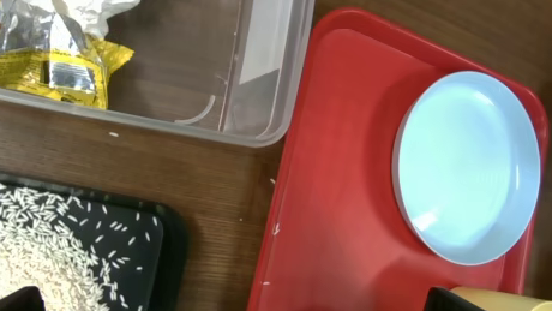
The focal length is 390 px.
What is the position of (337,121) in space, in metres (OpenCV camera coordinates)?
(0.053, -0.029, 0.352)

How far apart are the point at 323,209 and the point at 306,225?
0.021 m

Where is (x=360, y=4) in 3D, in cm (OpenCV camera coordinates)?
(7.6, -13.8, 37.1)

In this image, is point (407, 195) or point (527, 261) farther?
point (527, 261)

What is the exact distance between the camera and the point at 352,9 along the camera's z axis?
0.347 m

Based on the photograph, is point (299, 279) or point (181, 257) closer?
point (181, 257)

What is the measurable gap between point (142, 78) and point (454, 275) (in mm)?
349

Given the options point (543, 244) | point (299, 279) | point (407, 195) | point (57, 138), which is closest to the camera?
point (57, 138)

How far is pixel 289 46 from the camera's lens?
234 mm

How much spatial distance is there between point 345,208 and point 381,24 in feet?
0.546

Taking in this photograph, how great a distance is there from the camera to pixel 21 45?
0.701 ft

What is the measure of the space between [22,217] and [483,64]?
1.482 feet

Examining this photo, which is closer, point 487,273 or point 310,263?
point 310,263

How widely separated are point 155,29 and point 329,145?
0.172 m

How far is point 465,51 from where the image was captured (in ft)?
1.390

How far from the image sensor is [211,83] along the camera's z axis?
306 mm

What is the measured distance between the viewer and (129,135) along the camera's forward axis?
0.278 m

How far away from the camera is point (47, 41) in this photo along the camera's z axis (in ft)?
0.729

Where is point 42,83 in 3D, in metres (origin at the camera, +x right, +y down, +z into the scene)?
(-0.148, -0.046, 0.234)

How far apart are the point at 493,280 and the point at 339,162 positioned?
0.735 feet

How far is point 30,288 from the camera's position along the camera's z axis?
0.085m

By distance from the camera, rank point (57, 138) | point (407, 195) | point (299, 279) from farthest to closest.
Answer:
point (407, 195) > point (299, 279) > point (57, 138)

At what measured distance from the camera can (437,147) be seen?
1.298 feet
